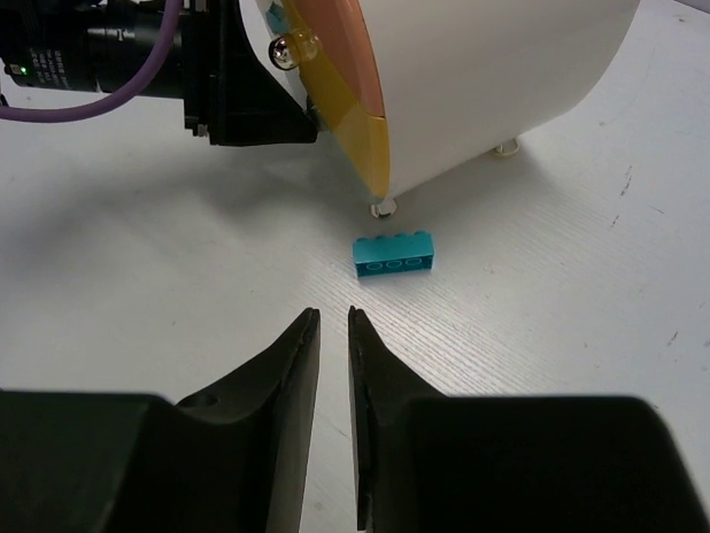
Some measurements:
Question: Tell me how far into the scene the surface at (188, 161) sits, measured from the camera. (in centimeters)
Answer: 44.4 centimeters.

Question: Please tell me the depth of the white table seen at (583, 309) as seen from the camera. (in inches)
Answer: 14.0 inches.

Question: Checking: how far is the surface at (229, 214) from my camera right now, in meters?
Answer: It's 0.418 meters away.

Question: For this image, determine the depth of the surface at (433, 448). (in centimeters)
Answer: Close to 3.2 centimeters.

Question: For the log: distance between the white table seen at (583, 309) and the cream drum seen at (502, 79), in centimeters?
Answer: Somewhere around 20.1 centimeters.

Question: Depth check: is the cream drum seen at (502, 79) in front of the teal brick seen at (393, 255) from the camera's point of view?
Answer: yes

